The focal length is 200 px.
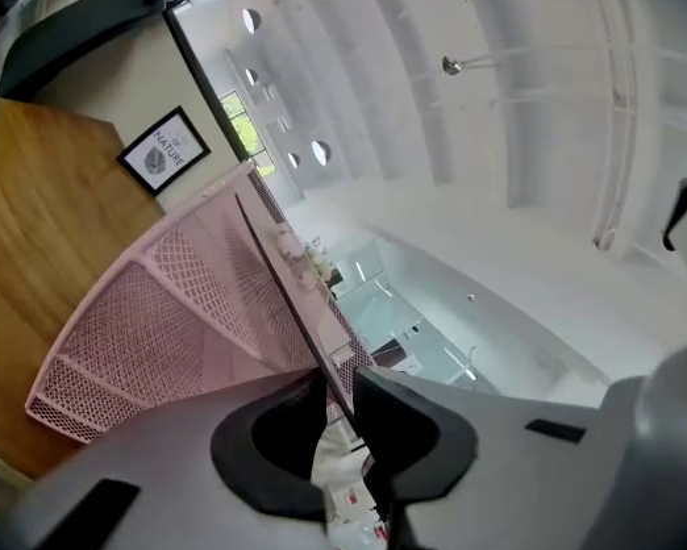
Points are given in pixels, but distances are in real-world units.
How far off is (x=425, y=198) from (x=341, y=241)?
5.236ft

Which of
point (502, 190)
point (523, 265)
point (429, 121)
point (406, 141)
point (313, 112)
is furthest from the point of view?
point (313, 112)

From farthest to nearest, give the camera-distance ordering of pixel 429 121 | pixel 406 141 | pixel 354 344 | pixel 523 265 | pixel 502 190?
pixel 406 141 → pixel 429 121 → pixel 502 190 → pixel 523 265 → pixel 354 344

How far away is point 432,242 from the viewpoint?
2.189m

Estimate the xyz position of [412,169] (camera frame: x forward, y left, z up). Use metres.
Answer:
(3.422, -1.327, 2.029)

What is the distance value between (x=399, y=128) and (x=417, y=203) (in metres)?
1.497

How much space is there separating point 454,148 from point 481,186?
692 millimetres

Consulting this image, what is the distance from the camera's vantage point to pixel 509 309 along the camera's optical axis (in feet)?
4.475

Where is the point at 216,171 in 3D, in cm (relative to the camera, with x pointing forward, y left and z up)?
(46.3, 35.7, 28.9)

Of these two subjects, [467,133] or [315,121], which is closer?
[467,133]

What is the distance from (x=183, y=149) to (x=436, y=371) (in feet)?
12.035

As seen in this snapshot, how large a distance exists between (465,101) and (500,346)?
3.612 metres

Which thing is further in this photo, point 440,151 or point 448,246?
point 440,151

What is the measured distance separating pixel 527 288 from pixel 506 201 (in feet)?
4.530

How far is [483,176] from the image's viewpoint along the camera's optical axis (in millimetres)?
2312

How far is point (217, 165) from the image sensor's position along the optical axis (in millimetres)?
456

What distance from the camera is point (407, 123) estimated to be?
9.111 feet

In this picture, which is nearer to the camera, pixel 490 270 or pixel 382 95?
pixel 490 270

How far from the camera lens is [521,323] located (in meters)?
1.291

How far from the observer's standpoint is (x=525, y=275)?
1.389m

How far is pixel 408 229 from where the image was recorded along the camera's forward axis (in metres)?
2.542

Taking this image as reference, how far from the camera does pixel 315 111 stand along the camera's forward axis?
13.317ft

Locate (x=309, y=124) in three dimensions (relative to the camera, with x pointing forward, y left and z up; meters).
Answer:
(4.458, 0.886, 3.995)
